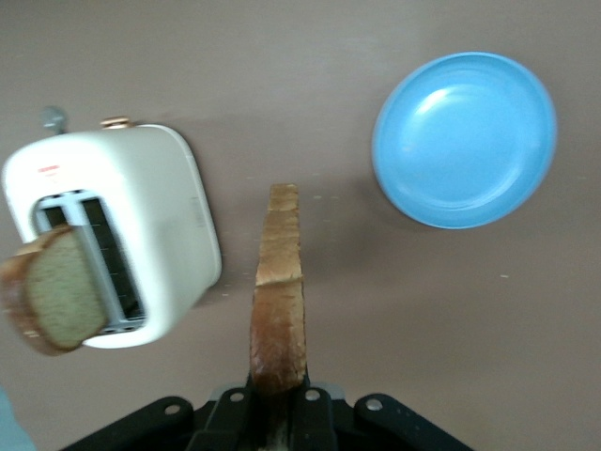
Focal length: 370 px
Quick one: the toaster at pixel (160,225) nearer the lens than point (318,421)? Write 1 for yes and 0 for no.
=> 0
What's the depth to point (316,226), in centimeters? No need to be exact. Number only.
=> 49
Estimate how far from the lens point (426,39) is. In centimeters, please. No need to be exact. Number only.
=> 41
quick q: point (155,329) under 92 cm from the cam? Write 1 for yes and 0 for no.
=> 1
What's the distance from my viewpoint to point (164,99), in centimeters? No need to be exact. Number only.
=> 46
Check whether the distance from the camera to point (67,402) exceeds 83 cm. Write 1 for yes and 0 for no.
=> 0
